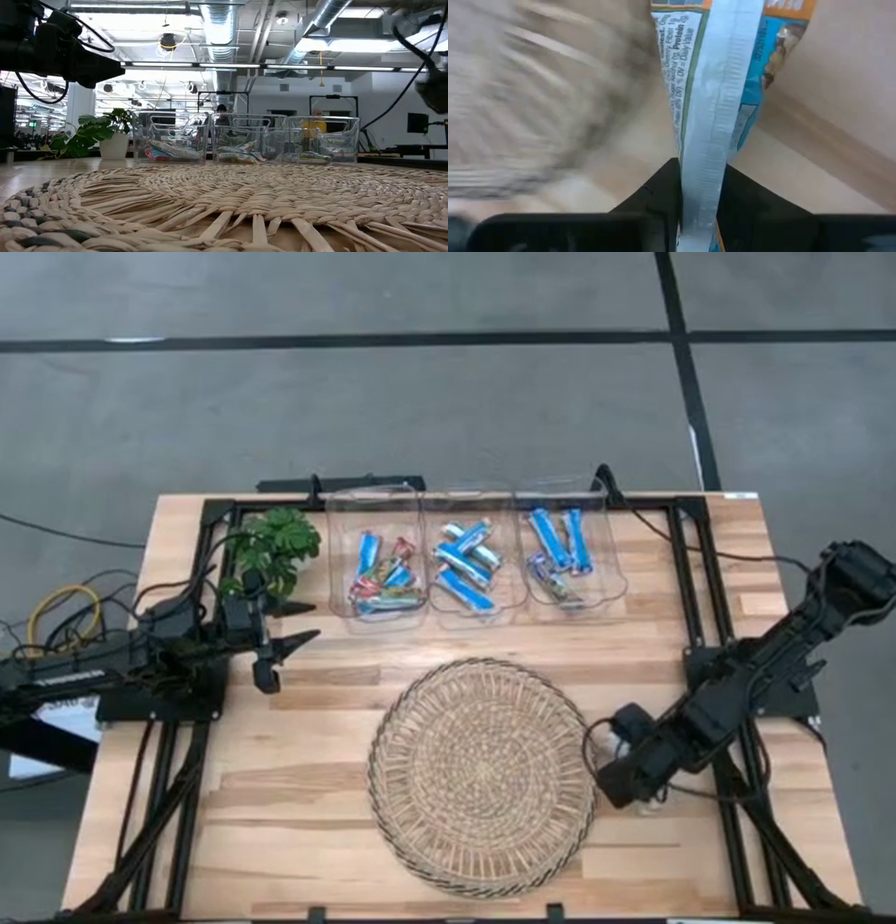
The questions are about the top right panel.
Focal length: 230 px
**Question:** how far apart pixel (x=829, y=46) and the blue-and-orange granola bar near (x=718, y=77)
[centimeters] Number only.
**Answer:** 6.0

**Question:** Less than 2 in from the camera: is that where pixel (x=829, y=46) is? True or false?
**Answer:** False.

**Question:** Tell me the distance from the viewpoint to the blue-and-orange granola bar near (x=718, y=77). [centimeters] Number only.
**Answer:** 6.5

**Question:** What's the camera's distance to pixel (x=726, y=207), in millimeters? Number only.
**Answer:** 80

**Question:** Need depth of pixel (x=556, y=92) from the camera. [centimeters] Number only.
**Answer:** 12.8

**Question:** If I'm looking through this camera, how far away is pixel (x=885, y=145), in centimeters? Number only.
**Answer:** 10.1

